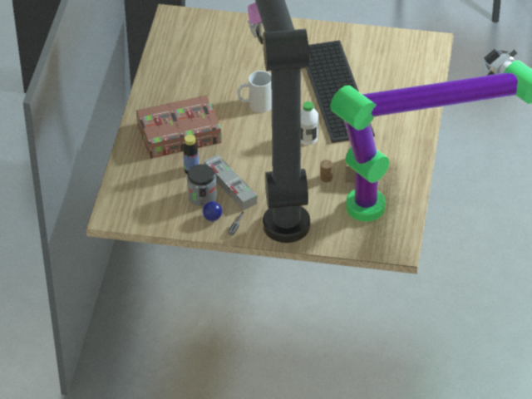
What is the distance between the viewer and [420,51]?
19.899ft

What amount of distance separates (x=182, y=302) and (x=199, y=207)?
0.812 m

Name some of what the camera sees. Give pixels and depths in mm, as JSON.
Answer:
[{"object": "jar", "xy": [201, 184], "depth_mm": 5539}, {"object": "box", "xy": [232, 183], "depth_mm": 5618}]

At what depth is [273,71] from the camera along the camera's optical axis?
510.5 cm

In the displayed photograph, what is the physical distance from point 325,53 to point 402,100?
81.8 cm

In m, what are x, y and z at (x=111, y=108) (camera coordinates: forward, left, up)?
(6.265, 0.490, 0.289)

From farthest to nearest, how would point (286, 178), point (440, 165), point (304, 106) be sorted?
point (440, 165), point (304, 106), point (286, 178)

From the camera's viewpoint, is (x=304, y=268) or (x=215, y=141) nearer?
(x=215, y=141)

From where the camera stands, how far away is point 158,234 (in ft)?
18.133

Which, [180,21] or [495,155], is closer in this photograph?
[180,21]

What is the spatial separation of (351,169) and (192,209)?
467mm

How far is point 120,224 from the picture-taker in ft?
18.236

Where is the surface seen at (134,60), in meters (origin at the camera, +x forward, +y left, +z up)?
(6.859, 0.459, 0.485)

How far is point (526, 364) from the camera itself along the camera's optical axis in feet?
20.183

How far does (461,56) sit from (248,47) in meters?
1.339

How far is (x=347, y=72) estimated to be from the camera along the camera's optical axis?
5975mm

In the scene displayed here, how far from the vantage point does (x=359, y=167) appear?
5427 millimetres

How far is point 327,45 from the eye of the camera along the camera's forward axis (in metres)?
6.066
